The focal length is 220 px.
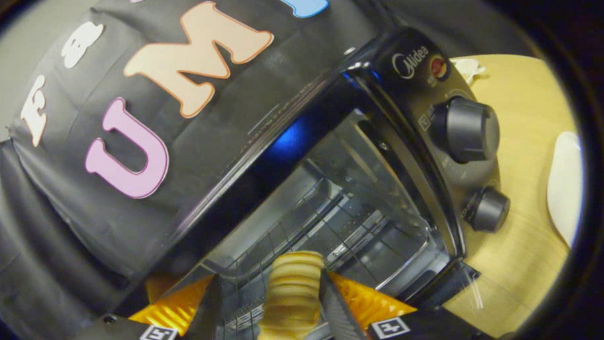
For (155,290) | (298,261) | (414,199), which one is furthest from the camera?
(298,261)

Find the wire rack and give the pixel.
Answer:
(304,221)

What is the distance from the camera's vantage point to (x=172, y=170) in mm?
537

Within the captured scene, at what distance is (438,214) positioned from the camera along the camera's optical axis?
0.362 ft

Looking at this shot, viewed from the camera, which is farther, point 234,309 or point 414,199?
point 234,309

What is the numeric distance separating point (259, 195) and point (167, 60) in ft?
2.010

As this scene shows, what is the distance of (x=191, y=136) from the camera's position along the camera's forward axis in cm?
52.2

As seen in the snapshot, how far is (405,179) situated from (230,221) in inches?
3.55

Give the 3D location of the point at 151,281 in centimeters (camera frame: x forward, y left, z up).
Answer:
(6.9, 6.7, -5.7)

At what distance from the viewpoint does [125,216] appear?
53.3 centimetres

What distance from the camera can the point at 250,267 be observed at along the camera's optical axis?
290 mm

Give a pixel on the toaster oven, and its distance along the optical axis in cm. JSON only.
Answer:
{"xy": [371, 162], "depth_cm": 12.8}

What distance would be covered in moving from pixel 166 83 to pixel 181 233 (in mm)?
580

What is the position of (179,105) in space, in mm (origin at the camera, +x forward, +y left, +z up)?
(489, 313, 206)

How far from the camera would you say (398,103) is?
0.079 metres

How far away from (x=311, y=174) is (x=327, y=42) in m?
0.484

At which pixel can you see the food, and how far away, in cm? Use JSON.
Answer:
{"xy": [294, 298], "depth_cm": 12.4}

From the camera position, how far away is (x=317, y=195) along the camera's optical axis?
32.5 cm

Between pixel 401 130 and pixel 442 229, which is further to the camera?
pixel 442 229

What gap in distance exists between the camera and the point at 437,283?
0.129m

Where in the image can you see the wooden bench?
(517,255)
